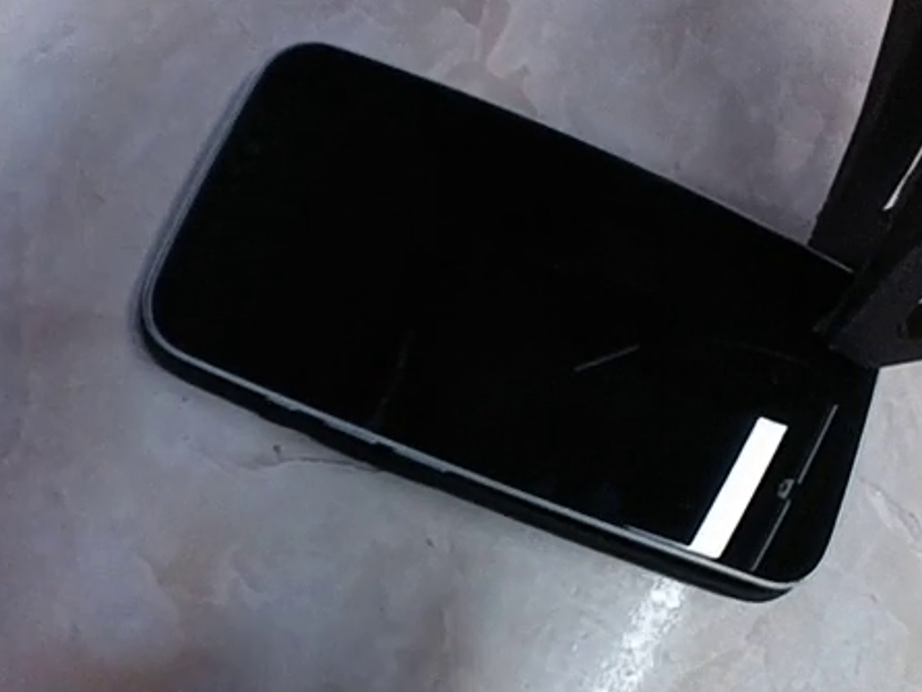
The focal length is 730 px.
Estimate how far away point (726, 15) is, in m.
0.180
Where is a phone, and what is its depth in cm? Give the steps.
Location: (437, 286)
Opposite edges: (454, 490), (589, 148)
Apparent size = √((589 − 454)² + (490 − 148)²) = 368 px
True size ≈ 7.6 cm
Depth = focal length × true size ÷ apparent size = 730 × 7.6 ÷ 368 = 15.1 cm
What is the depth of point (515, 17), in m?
0.169
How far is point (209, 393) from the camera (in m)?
0.143
